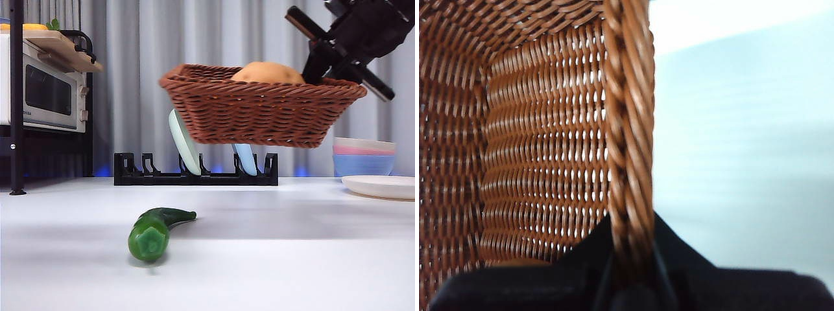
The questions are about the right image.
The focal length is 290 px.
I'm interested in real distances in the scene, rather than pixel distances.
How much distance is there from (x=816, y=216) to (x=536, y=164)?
214 mm

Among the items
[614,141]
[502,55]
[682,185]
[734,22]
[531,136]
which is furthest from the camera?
[734,22]

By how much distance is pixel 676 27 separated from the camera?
1.226ft

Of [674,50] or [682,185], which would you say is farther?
[674,50]

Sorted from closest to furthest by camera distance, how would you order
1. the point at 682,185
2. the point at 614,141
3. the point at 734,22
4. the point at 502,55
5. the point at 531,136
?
the point at 614,141 → the point at 531,136 → the point at 502,55 → the point at 682,185 → the point at 734,22

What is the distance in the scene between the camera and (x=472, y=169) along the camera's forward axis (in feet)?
0.752

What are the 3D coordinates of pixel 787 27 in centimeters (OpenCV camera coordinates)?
(15.5, -12.7, 29.2)

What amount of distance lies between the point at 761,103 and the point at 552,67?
0.195 metres

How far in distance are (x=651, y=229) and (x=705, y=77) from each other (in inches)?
10.52

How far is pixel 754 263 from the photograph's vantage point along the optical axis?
0.239 meters

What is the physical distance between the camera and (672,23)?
1.243 feet

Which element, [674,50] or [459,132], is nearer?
[459,132]

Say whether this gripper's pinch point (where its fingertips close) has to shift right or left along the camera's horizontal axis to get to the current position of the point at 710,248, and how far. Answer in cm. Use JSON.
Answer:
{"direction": "right", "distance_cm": 6.9}

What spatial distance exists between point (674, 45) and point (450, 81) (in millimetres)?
251

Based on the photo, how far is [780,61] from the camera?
0.932 feet

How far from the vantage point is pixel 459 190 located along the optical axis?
22.3 centimetres

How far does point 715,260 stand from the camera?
0.255 metres

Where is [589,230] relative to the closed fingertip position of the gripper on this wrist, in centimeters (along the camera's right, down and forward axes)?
(-2.6, 1.6, 5.2)

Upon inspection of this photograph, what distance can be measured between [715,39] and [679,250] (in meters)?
0.305

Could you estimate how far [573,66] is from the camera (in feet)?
0.627

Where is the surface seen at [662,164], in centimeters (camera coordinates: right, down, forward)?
(3.3, 1.0, 31.4)

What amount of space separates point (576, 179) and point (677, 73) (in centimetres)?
21.7

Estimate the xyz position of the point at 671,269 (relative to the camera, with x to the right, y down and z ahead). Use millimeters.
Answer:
(10, 29, 75)

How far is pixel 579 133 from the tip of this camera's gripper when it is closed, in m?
0.081

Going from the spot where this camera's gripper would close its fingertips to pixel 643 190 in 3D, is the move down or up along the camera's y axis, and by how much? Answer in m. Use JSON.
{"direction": "up", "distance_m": 0.018}

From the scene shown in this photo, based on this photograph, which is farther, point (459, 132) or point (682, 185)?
point (682, 185)

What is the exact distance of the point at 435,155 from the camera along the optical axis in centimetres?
21.5
